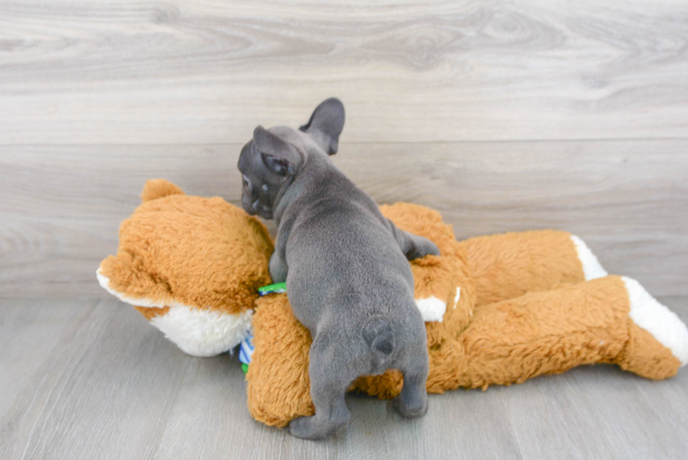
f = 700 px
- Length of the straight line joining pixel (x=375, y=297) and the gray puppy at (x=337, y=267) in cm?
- 4.5 centimeters.
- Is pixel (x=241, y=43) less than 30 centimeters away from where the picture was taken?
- No.
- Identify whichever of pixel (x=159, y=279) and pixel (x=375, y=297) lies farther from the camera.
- Pixel (x=159, y=279).
